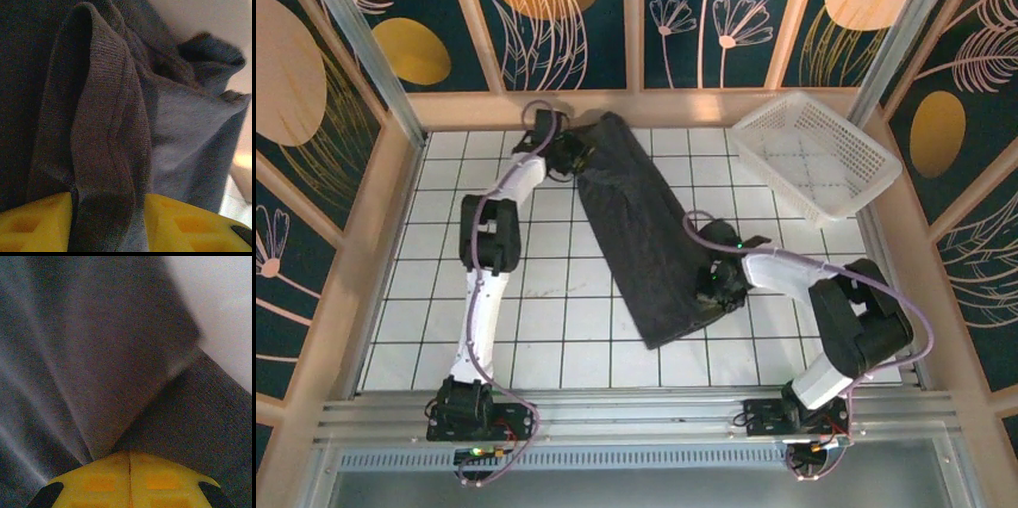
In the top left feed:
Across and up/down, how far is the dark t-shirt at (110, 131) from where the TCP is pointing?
Right by 0.1 centimetres, then up by 3.1 centimetres.
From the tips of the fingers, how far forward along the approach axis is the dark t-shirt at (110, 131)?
About 1.0 centimetres.
